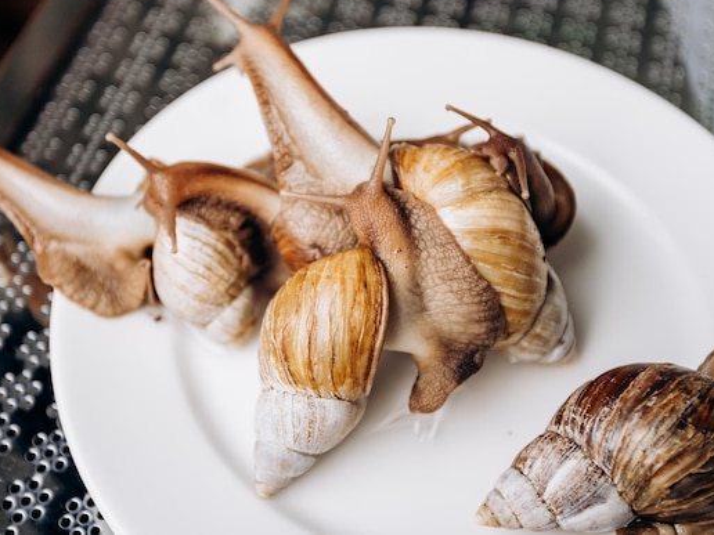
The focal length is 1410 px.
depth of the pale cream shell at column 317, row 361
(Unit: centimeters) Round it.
39 cm.

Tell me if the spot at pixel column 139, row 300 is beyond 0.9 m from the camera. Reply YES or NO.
NO.

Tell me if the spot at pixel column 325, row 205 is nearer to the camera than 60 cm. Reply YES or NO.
YES.

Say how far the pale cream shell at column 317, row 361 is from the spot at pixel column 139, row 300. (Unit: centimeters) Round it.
8 cm.

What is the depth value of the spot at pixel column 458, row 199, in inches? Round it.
16 in.

